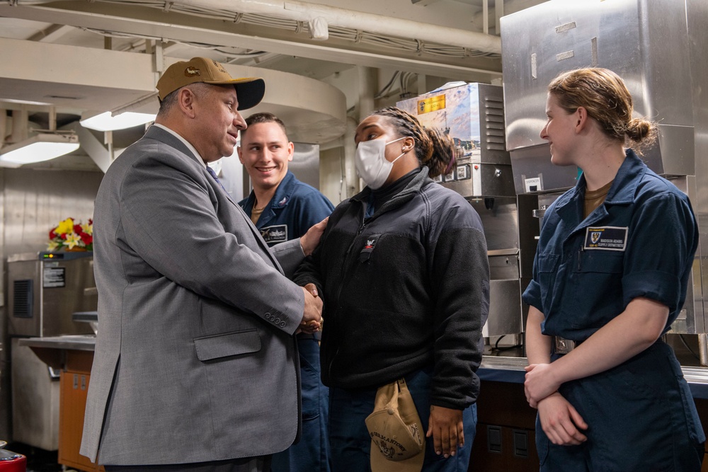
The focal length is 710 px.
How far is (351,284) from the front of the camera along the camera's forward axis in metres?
2.12

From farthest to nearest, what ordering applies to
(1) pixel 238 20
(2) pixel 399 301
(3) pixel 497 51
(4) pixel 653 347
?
(3) pixel 497 51
(1) pixel 238 20
(2) pixel 399 301
(4) pixel 653 347

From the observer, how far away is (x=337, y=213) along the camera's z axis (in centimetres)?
237

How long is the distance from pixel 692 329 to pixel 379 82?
4852mm

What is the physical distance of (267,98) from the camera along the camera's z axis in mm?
5801

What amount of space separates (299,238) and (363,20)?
274 centimetres

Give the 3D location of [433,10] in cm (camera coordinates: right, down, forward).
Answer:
(67, -189, 596)

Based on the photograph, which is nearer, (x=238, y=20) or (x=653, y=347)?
(x=653, y=347)

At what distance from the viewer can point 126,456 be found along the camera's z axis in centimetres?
167

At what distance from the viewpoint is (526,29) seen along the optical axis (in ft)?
11.2

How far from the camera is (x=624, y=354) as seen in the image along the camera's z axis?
61.5 inches

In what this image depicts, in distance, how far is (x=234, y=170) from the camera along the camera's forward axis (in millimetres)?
4703

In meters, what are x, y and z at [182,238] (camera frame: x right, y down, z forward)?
(-0.41, 0.01, 1.71)

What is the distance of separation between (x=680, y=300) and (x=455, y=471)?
82 centimetres

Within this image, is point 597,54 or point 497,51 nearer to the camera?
point 597,54

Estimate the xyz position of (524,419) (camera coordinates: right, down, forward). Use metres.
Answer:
(0.63, 0.68, 2.63)

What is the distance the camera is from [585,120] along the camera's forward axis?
172 cm

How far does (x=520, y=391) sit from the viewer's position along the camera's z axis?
262 centimetres

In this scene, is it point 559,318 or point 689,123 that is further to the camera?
point 689,123

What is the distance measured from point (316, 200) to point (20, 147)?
5.22m

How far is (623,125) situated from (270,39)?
3.63 metres

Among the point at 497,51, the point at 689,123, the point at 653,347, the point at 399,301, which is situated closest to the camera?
the point at 653,347

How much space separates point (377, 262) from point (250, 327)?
0.45 meters
